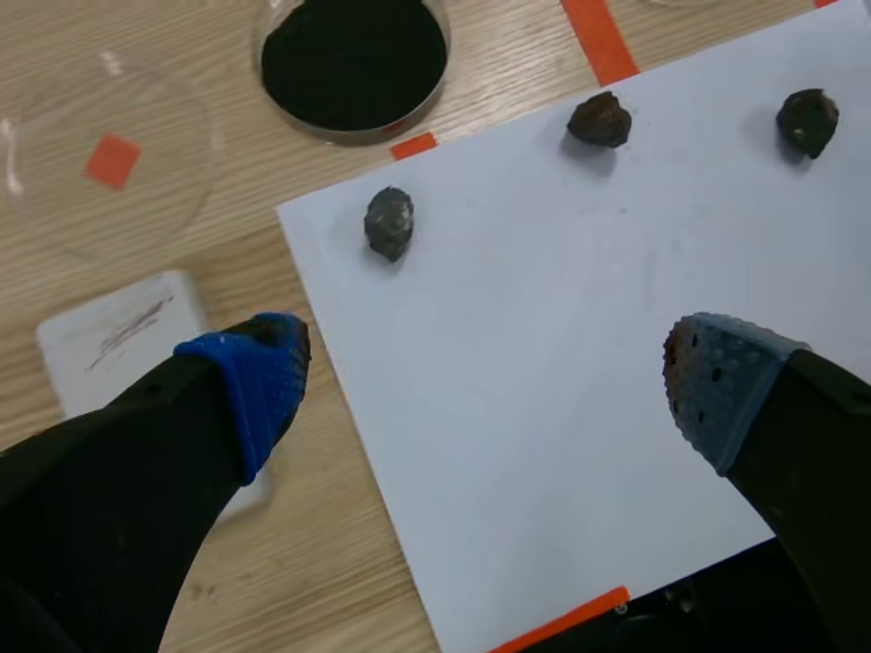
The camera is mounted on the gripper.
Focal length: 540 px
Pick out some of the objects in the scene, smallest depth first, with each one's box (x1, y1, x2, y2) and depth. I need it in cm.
1. orange tape strip: [491, 586, 630, 653]; 21.4 cm
2. dark rock: [365, 186, 414, 263]; 21.5 cm
3. dark rock: [568, 91, 631, 148]; 22.5 cm
4. dark rock: [776, 88, 840, 159]; 22.8 cm
5. white paper sheet: [279, 0, 871, 653]; 22.9 cm
6. clear petri dish: [0, 52, 218, 260]; 23.4 cm
7. orange tape strip: [391, 132, 438, 161]; 23.9 cm
8. petri dish with black powder: [254, 0, 450, 144]; 23.9 cm
9. orange tape strip: [562, 0, 640, 86]; 24.9 cm

